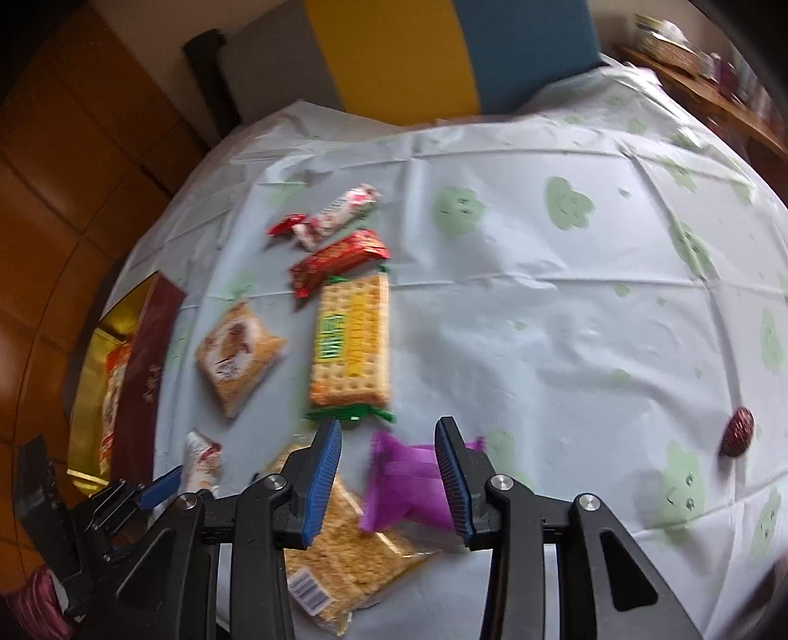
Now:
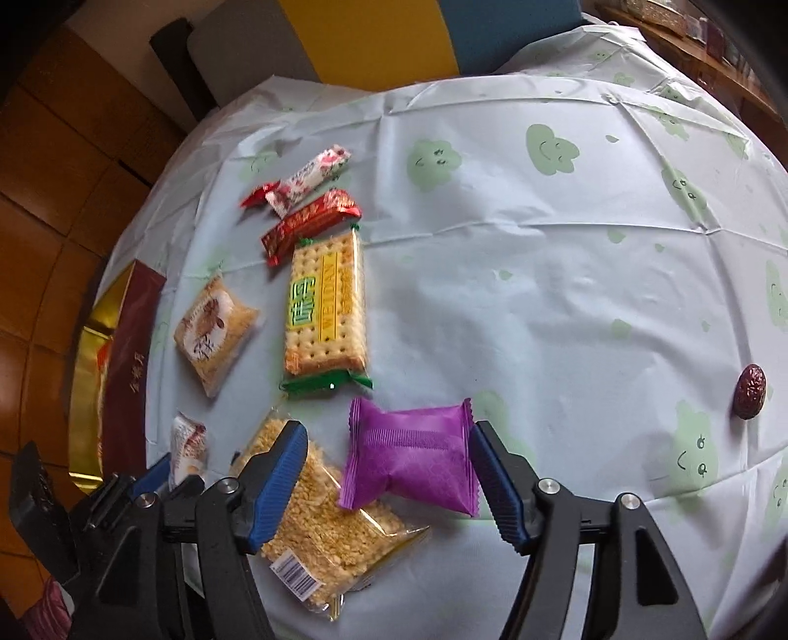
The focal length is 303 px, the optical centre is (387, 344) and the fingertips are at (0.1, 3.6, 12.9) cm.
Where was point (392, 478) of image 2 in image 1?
[413, 505]
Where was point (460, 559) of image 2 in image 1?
[465, 580]
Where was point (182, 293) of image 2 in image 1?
[205, 312]
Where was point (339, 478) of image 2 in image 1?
[359, 504]
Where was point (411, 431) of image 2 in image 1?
[429, 464]
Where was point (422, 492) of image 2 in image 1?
[437, 518]
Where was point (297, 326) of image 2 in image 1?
[324, 360]
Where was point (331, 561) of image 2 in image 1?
[345, 579]
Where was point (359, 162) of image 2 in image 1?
[387, 203]
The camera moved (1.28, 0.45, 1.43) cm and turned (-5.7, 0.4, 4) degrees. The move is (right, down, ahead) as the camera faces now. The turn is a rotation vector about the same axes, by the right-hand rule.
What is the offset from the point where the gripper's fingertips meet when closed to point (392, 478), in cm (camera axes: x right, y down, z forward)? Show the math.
In image 1: (413, 505)
Lens distortion: too large to triangulate
Depth ≈ 11.8 cm
Right of the camera ≈ 0.2 cm
Down from the camera ≈ 5.6 cm
From the fingertips = (right, down, depth) - fingertips = (0.2, 5.6, 11.8) - (0.1, 3.6, 12.9) = (0.1, 2.0, -1.1) cm
If I closed now, would that point be between the fingertips? maybe
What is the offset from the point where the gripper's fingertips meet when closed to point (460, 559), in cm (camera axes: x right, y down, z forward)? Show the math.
In image 1: (465, 580)
Lens distortion: too large to triangulate
Depth ≈ 11.9 cm
Right of the camera ≈ 3.6 cm
Down from the camera ≈ 10.6 cm
From the fingertips = (right, down, depth) - fingertips = (3.6, 10.6, 11.9) - (0.1, 3.6, 12.9) = (3.5, 7.0, -1.0) cm
If I closed now, would that point be between the fingertips? no
